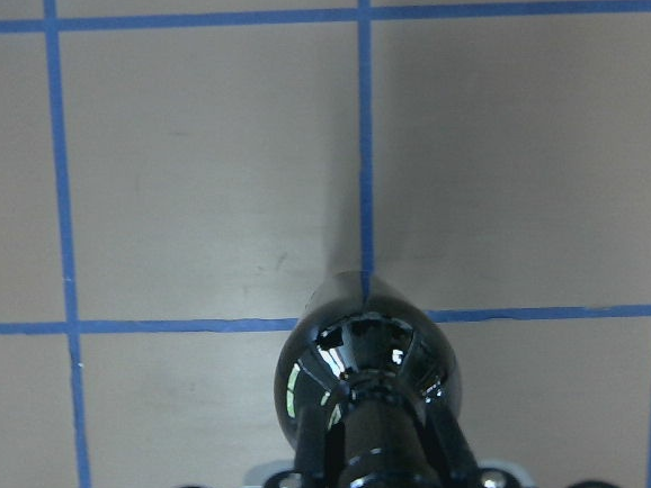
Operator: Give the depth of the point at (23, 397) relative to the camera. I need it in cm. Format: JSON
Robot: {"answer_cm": 43.5}
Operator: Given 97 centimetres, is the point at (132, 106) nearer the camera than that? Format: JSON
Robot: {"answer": true}
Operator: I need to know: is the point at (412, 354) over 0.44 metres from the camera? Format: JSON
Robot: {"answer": false}
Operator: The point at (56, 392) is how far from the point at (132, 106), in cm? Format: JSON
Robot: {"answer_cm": 24.3}
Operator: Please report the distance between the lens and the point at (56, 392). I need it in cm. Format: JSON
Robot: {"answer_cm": 43.4}
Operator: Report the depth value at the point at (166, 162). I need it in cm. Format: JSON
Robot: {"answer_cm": 41.4}
